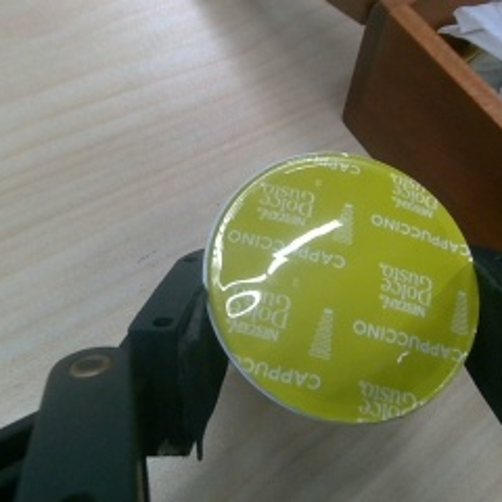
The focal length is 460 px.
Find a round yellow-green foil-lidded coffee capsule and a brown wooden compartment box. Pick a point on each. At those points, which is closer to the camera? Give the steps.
Round yellow-green foil-lidded coffee capsule: pixel (339, 281), depth ~ 8.5 cm
Brown wooden compartment box: pixel (434, 122), depth ~ 12.8 cm
Comparison: 8.5 < 12.8
Closer to the camera: round yellow-green foil-lidded coffee capsule
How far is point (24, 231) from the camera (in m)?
0.138
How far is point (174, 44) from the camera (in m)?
0.176
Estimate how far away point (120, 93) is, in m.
0.164
